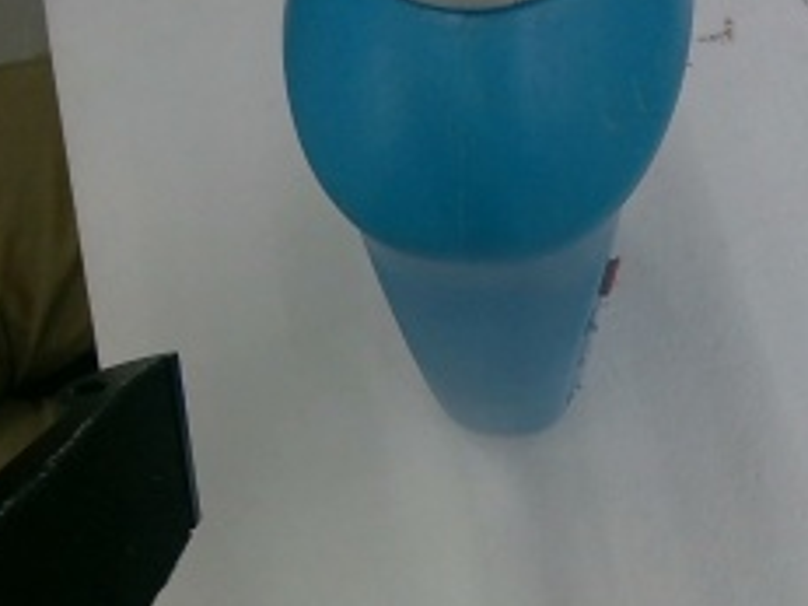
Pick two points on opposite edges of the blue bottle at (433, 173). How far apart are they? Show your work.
True size: about 4.0 cm
Edges: (316, 173), (641, 173)
Size in pixels = 641 - 316 = 325 px
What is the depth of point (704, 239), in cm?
25.3
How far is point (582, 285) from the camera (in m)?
0.12
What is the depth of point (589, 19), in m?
0.08
